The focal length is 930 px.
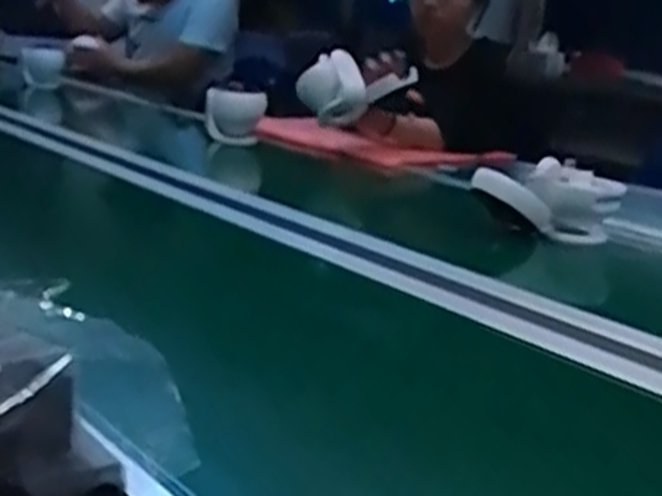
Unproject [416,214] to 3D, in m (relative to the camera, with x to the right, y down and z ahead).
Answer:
(0.168, -0.065, 1.839)

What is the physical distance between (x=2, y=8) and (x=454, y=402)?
77.26 inches

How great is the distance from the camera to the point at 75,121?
8.115 ft

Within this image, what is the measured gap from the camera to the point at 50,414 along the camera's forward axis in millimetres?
414

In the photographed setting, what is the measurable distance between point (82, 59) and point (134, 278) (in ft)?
4.130

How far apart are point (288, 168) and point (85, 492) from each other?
139.3cm

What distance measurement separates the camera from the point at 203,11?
2.507 meters

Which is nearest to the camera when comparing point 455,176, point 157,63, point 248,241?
point 248,241

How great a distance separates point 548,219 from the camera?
1197 mm

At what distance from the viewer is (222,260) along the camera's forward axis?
4.777ft

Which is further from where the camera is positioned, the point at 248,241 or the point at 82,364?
the point at 248,241

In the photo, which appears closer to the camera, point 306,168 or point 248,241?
point 248,241

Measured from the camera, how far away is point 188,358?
1483mm

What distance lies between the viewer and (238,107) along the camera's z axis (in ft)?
5.525

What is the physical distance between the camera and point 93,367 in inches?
16.95

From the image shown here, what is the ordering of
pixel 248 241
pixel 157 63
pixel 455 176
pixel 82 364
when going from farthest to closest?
pixel 157 63 > pixel 455 176 > pixel 248 241 > pixel 82 364

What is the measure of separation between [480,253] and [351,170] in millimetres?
306

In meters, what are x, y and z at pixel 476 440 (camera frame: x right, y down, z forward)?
(0.159, 0.211, 1.021)

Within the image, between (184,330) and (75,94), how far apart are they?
3.570ft

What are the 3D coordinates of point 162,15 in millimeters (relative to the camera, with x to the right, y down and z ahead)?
(-446, -615, 2453)

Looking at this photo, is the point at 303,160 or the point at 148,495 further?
the point at 303,160

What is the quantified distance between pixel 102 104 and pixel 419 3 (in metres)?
1.025

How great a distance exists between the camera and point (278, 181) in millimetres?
1806
